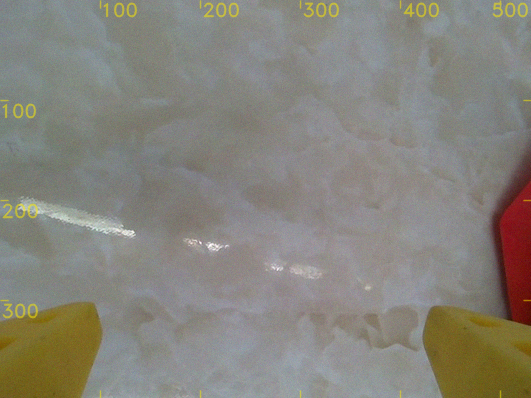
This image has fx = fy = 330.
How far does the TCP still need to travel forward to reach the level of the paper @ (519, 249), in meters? 0.109 m
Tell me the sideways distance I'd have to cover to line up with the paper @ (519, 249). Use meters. right by 0.169 m
